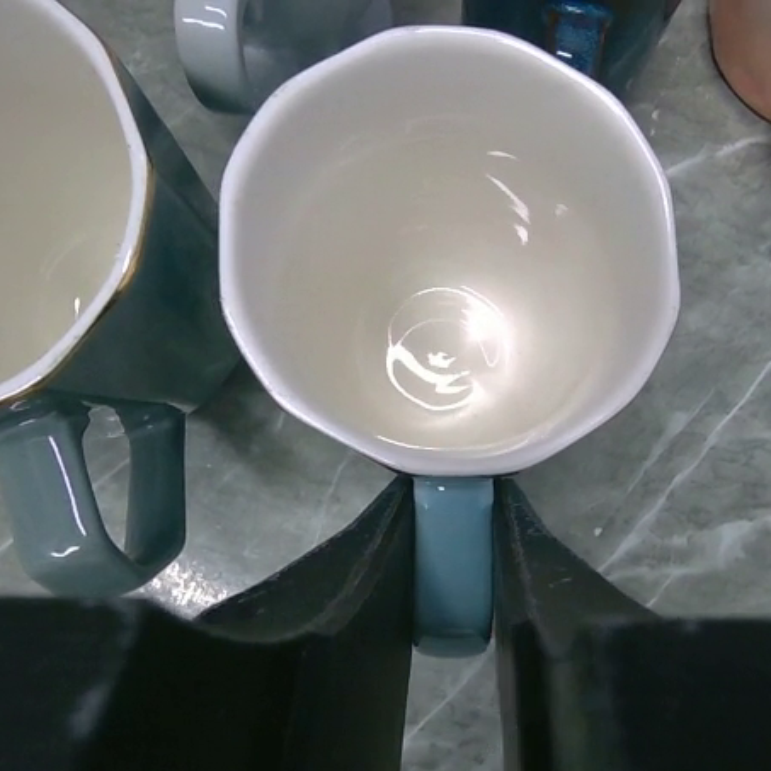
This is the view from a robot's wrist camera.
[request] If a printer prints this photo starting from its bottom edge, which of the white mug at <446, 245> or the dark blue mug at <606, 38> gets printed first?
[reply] The white mug
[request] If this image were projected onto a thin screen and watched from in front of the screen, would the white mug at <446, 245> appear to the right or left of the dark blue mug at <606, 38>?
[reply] Left
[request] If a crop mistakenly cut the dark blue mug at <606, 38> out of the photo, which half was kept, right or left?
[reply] Left
